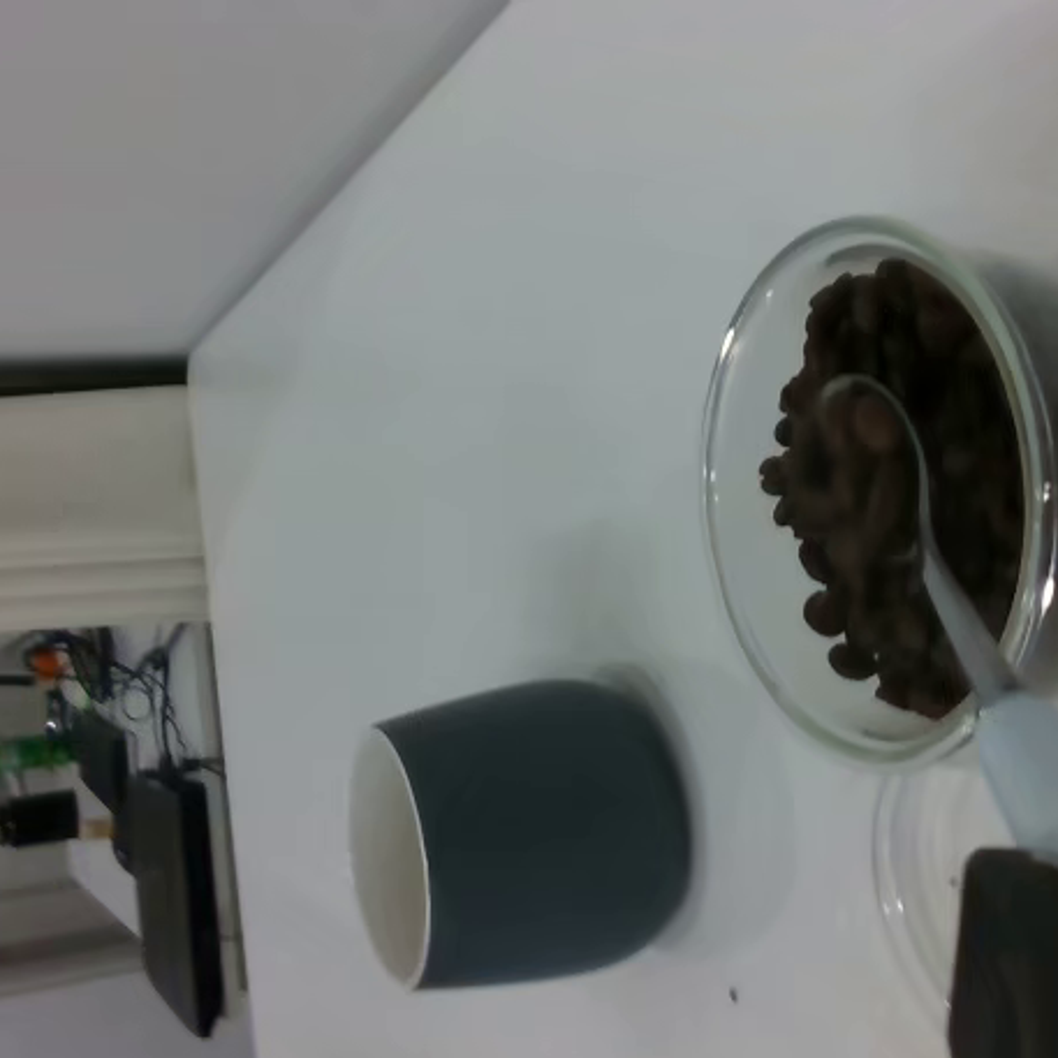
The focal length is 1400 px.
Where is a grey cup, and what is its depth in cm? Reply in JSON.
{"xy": [526, 834], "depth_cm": 39.8}
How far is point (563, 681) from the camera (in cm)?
45.2
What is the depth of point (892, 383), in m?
0.230
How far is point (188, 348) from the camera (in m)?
0.966
